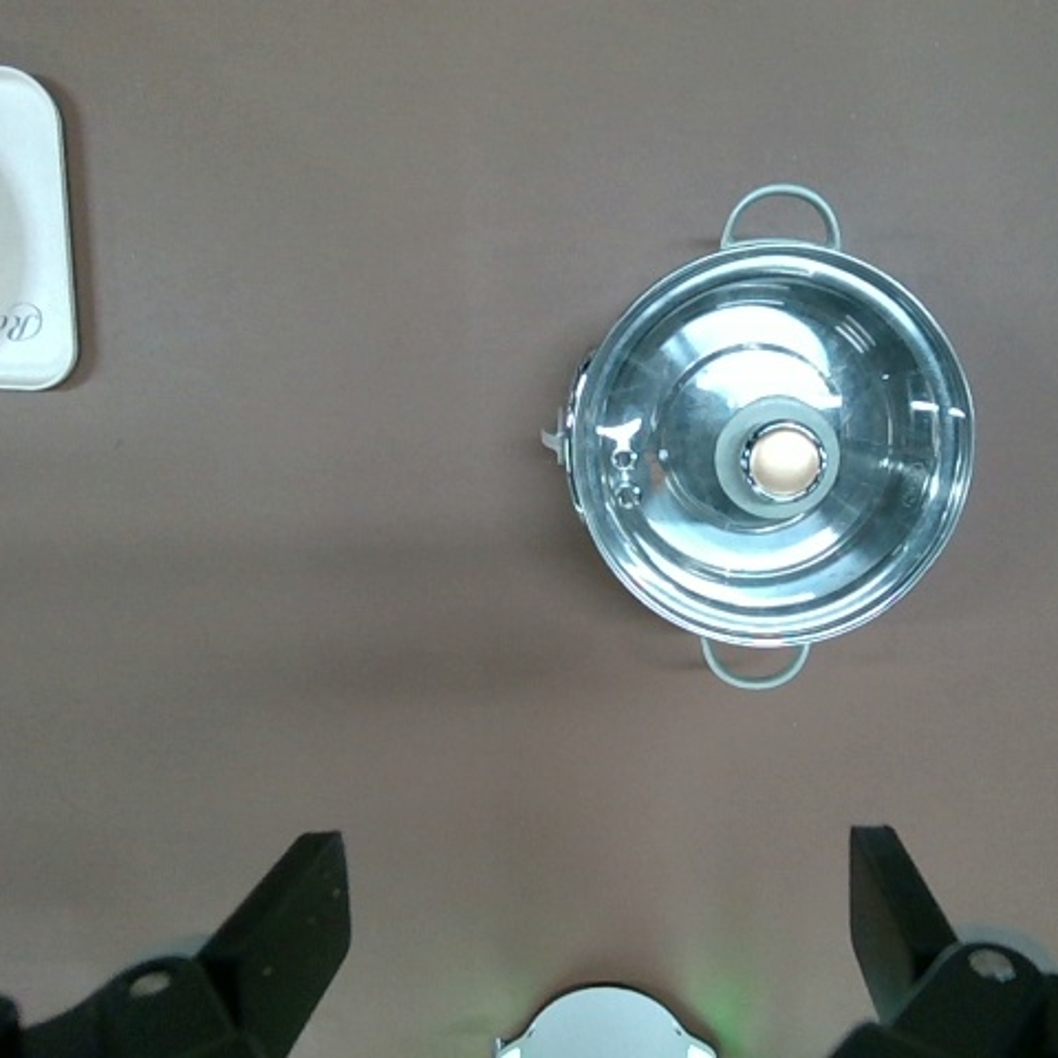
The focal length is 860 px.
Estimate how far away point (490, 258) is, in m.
0.617
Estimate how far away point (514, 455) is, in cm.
64.2
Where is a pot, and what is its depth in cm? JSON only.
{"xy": [761, 439], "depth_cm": 46.4}
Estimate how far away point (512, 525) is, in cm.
65.2
